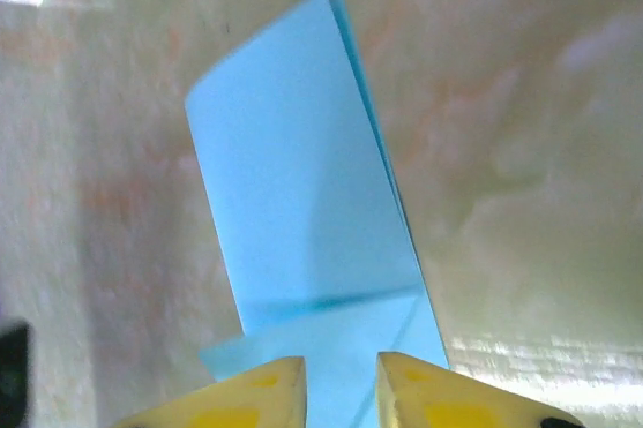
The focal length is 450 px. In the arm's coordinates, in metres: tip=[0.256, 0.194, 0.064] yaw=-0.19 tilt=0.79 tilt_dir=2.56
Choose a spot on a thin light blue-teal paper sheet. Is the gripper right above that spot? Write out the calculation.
Thin light blue-teal paper sheet: at (322, 262)
Spot straight below the gripper: (464, 300)
Gap right in the picture ≈ -0.056 m
Gap up in the picture ≈ 0.001 m
Picture right, in the arm's axes = (cos(yaw), sin(yaw)) = (cos(-0.19), sin(-0.19)) = (0.982, -0.189)
Picture up, in the arm's axes = (-sin(yaw), cos(yaw)) = (0.189, 0.982)
Move = gap right · picture right + gap up · picture up = -0.056 · (0.982, -0.189) + 0.001 · (0.189, 0.982) = (-0.055, 0.012) m
New position = tip + move = (0.256, 0.194) + (-0.055, 0.012) = (0.201, 0.206) m
Distance to move = √((-0.055)² + 0.012²) = 0.056 m
Lined up (within 0.02 m)? 0.056 ≥ 0.02, so no
